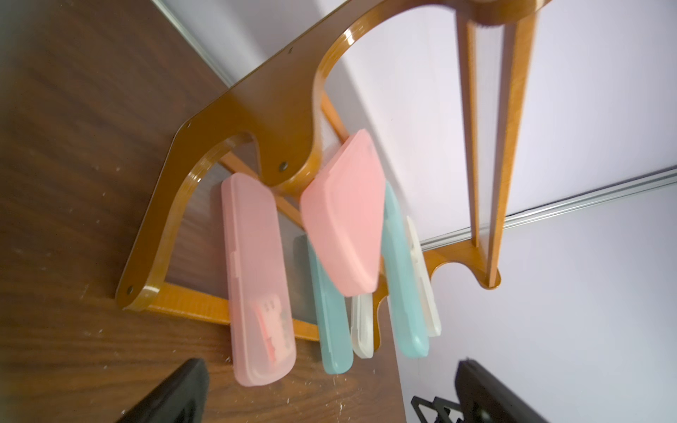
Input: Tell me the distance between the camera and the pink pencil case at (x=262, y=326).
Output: 24.7cm.
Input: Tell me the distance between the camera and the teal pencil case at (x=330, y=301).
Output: 39.0cm.
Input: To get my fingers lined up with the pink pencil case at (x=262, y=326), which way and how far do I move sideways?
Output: Left by 7.9cm.
